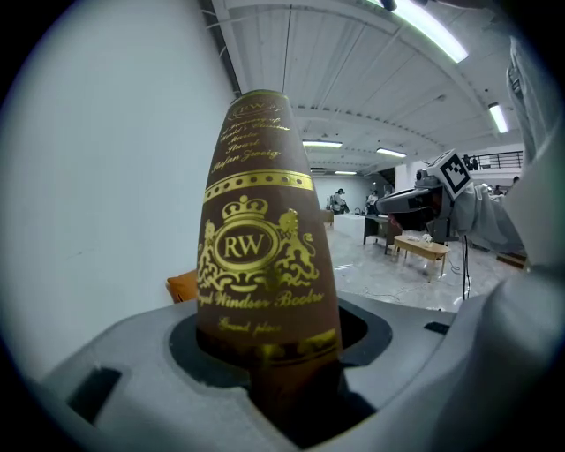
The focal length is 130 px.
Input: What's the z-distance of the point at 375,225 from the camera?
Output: 9.4 feet
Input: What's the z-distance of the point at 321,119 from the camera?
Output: 6.8 feet
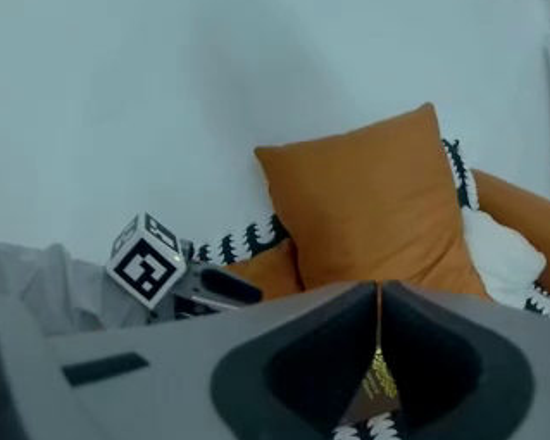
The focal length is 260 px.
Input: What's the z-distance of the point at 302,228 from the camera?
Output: 1.6 feet
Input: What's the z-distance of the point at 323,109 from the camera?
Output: 1.8 feet
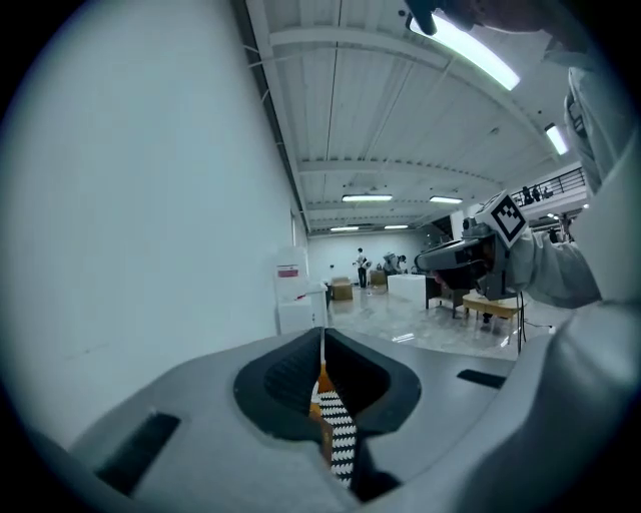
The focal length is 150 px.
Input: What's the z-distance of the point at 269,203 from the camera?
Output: 4.5 feet
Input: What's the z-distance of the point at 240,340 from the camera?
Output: 2.0 feet
